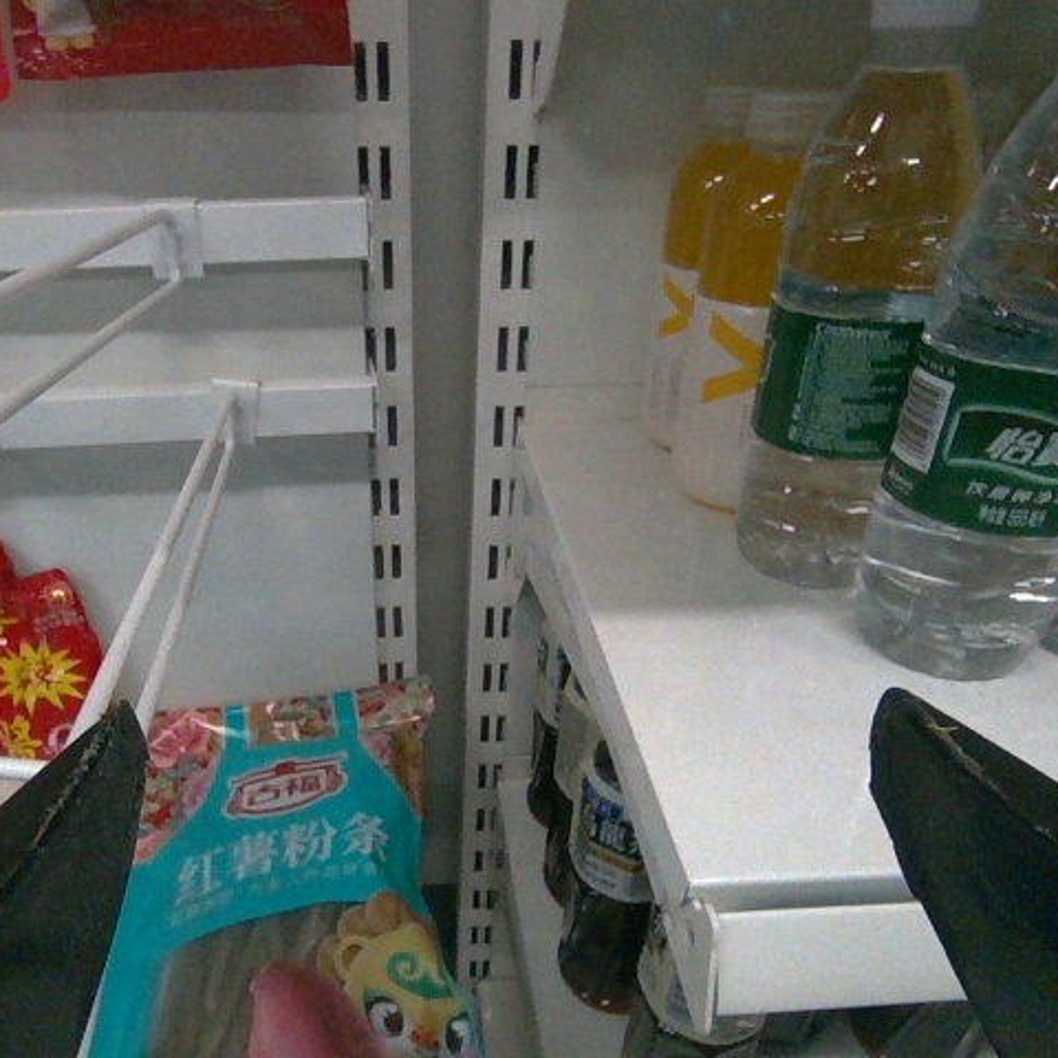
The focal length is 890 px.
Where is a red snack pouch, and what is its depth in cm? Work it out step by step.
Pixel: (62, 38)
Edge pixels: (14, 39), (351, 39)
Apparent size = 351 - 14 = 337 px
Real size ~ 14.9 cm
Distance = focal length * real size / apparent size = 890 * 14.9 / 337 = 39.4 cm
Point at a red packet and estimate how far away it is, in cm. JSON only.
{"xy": [23, 638], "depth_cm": 56.2}
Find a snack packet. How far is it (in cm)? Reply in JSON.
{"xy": [278, 937], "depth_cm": 44.7}
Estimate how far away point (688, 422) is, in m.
0.429
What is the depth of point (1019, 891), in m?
0.080
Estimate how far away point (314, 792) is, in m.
0.535
